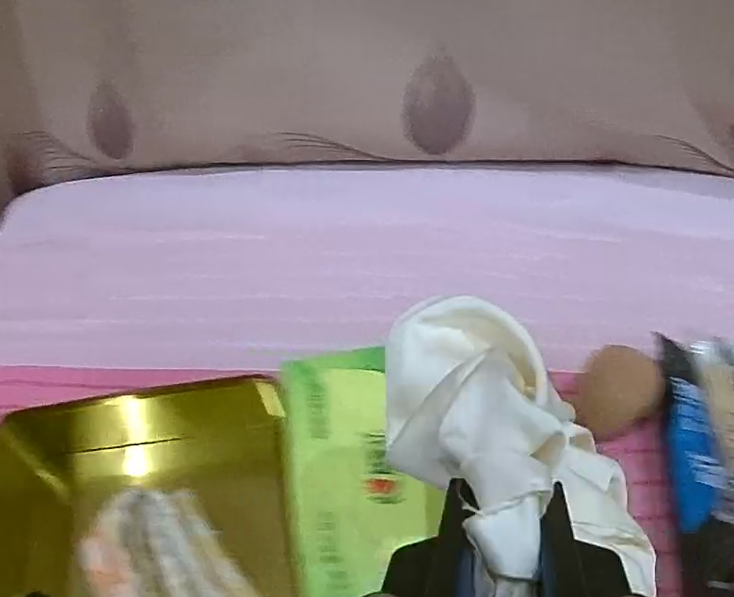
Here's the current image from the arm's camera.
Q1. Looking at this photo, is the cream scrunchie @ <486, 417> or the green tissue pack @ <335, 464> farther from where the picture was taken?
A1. the green tissue pack

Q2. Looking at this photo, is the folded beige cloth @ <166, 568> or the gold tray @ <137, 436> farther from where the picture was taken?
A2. the gold tray

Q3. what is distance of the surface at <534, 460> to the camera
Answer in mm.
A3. 118 millimetres

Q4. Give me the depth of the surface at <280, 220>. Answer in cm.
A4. 43.5 centimetres

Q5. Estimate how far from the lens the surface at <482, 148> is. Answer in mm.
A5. 445 millimetres

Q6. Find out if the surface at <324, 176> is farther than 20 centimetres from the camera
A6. yes

